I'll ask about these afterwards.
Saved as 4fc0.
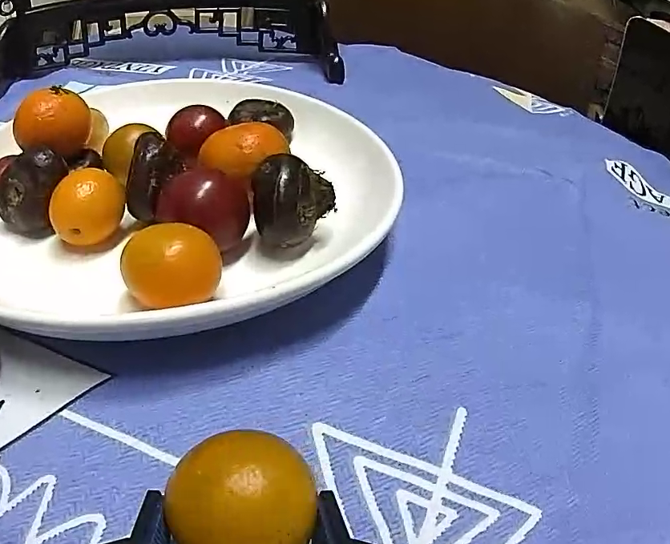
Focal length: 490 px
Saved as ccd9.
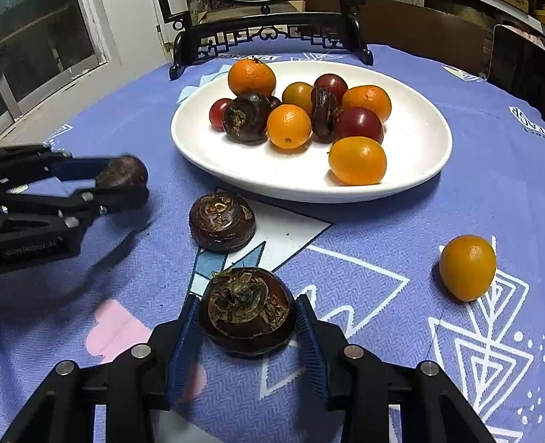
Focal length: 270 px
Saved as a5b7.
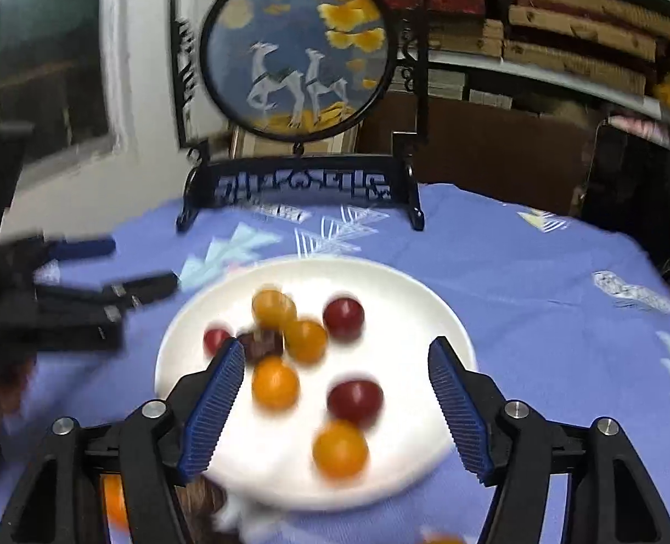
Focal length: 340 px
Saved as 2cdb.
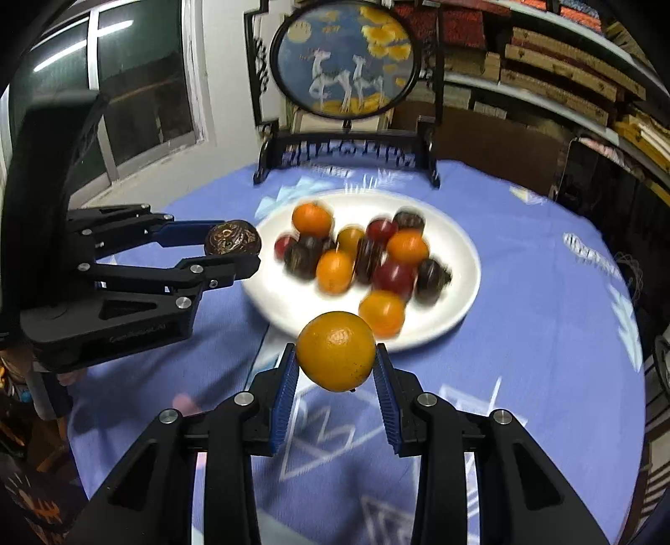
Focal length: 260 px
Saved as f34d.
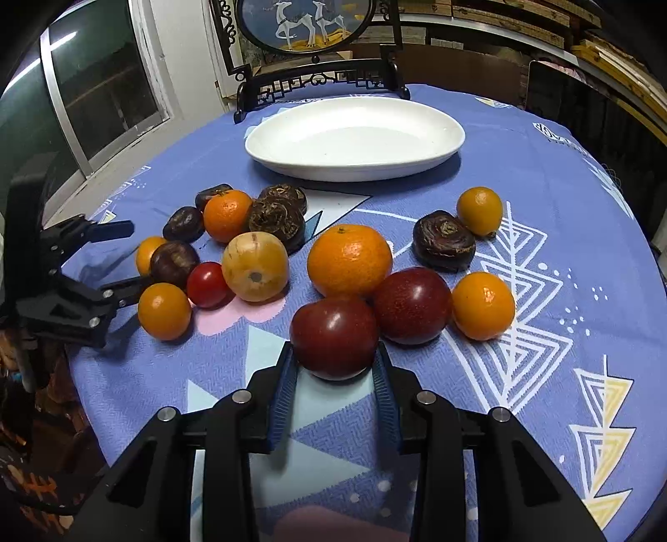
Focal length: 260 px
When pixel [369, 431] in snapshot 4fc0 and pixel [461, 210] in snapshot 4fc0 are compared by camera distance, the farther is pixel [461, 210] in snapshot 4fc0.
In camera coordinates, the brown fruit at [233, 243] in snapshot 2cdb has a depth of 15.2 centimetres.
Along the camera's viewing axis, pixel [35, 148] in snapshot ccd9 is 13.2 centimetres out.
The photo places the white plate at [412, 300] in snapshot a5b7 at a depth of 32.1 centimetres.
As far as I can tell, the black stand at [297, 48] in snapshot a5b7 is 41.8 centimetres from the camera.
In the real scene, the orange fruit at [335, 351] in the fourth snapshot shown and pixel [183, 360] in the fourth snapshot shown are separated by 18.4 centimetres, point to point.
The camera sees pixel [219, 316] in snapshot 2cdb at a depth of 24.5 centimetres.
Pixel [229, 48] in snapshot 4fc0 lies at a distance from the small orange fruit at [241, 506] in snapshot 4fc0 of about 54.4 centimetres.
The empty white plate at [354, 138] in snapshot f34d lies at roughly 28.3 centimetres from the camera.
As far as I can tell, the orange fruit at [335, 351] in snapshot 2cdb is 10.2 centimetres from the camera.
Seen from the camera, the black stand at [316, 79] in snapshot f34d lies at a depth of 45.4 centimetres.
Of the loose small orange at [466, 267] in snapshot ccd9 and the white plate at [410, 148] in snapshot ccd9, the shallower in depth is the loose small orange.
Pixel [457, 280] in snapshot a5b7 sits 38.9 centimetres from the camera.
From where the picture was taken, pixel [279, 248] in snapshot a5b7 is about 45.1 centimetres away.
